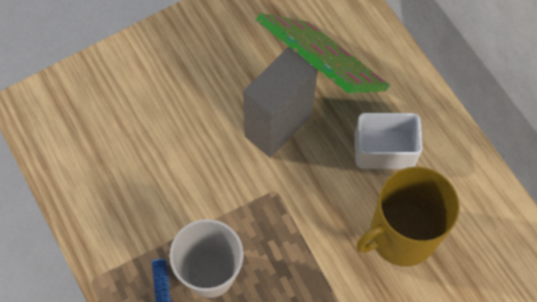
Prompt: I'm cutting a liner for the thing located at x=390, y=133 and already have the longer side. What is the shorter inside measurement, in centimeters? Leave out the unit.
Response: 5.0

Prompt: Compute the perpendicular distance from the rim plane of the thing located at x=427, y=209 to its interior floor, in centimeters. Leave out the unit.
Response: 11.9

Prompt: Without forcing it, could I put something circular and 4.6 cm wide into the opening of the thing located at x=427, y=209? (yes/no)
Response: Yes.

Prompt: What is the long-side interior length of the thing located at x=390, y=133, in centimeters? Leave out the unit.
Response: 7.3

